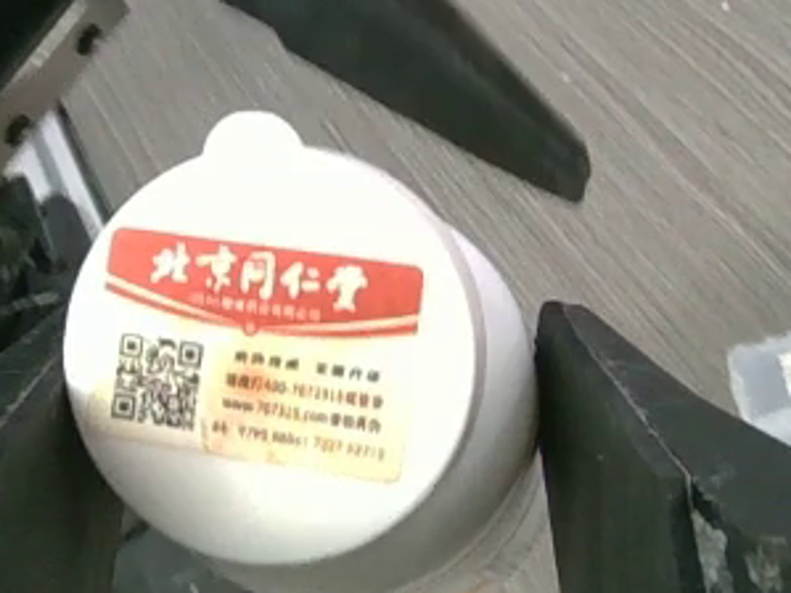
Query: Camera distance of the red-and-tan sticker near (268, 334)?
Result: 10.6 centimetres
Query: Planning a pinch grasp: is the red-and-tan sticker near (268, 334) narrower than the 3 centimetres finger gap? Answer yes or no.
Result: yes
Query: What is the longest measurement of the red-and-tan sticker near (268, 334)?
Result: 2.8 centimetres
